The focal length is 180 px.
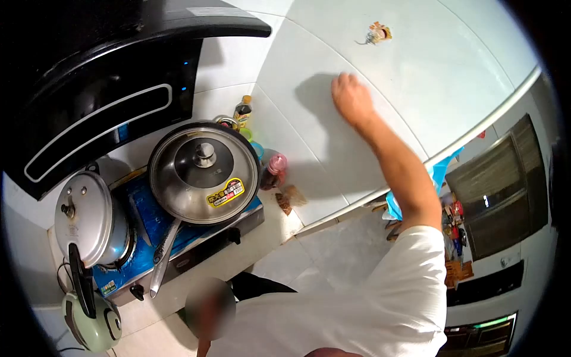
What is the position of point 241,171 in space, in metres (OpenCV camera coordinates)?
(-0.123, -0.036, 0.516)

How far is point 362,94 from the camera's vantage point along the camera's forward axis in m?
0.327

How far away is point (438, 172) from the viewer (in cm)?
33.4

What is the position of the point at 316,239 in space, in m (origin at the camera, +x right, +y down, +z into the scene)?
(0.294, 0.505, 1.604)

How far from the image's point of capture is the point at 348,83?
1.079 feet

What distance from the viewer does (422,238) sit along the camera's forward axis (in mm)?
213

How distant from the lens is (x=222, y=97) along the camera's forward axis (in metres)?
0.617

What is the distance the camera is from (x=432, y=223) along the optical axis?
0.241m

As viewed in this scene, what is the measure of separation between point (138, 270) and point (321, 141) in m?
0.700

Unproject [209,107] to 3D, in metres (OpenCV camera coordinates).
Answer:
(-0.290, -0.300, 0.623)

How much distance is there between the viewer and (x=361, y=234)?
1778 millimetres

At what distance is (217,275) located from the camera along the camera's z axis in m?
0.574

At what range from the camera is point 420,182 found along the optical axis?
26.0 centimetres
